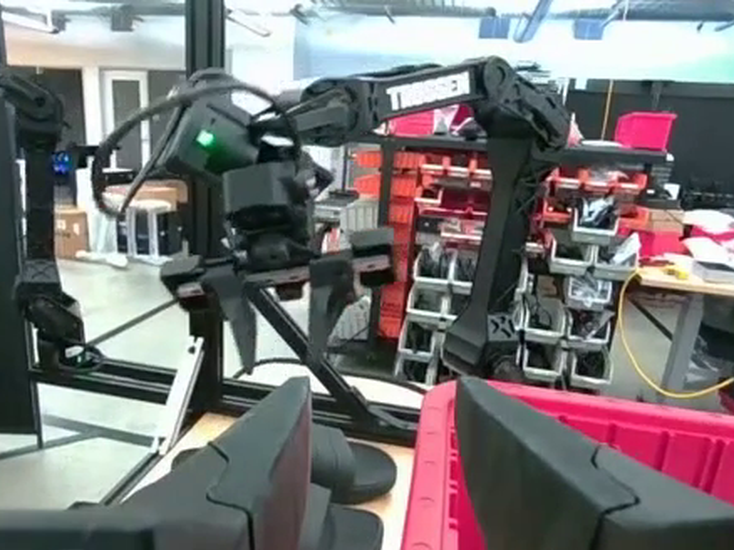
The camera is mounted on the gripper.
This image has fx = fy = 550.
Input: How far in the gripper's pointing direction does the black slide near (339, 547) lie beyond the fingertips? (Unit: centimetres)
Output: 27.4
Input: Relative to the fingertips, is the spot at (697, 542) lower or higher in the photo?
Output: lower
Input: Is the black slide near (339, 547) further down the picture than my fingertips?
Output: yes
